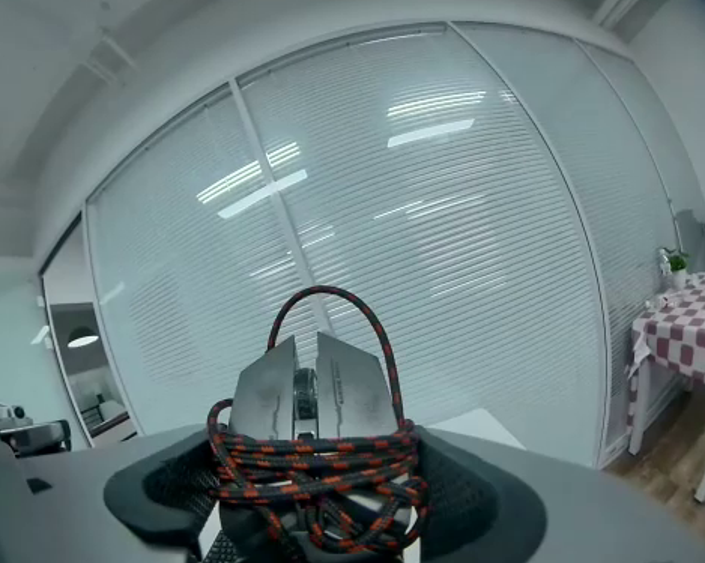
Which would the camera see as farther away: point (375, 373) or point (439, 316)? point (439, 316)
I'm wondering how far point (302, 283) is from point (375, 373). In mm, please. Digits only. 709
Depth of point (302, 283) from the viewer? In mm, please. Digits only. 782
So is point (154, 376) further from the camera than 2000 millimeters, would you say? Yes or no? No.
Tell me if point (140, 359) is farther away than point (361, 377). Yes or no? Yes.
